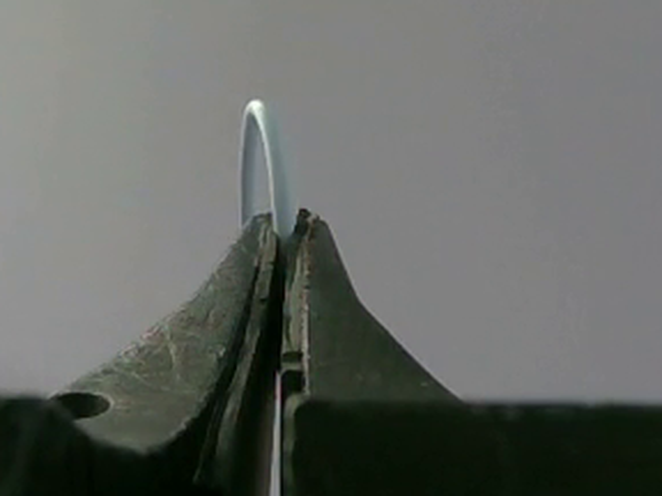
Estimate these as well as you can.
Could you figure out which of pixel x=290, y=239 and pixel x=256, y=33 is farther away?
pixel x=256, y=33
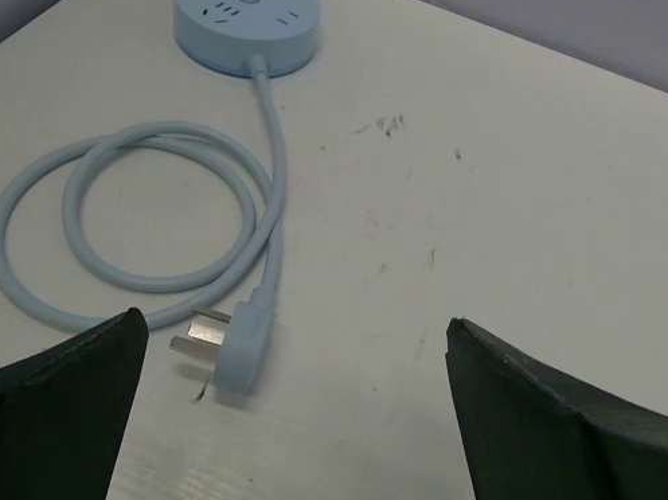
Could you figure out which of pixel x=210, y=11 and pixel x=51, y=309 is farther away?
pixel x=210, y=11
